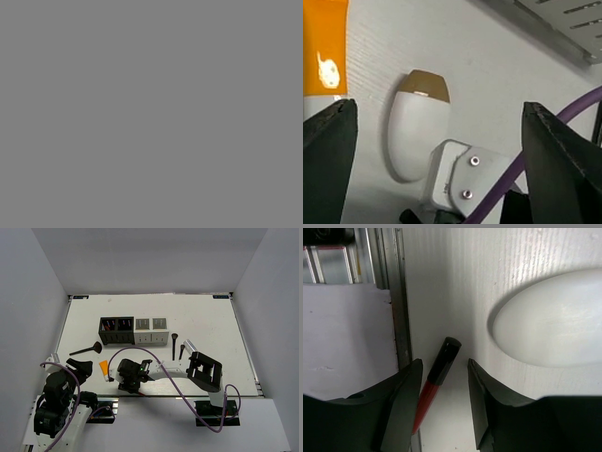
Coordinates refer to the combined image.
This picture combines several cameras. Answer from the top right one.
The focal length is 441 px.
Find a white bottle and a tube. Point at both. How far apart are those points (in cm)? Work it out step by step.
White bottle: pixel (412, 124), depth ~ 39.4 cm
Tube: pixel (321, 50), depth ~ 36.1 cm
Offset in the image plane ~ 9.7 cm
Depth offset = 39.4 - 36.1 = 3.3 cm
Distance = sqrt(offset in the image plane**2 + depth offset**2) = sqrt(9.7**2 + 3.3**2) = 10.2 cm
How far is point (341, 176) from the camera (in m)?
0.131
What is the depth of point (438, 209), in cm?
24.8
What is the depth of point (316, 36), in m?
0.361
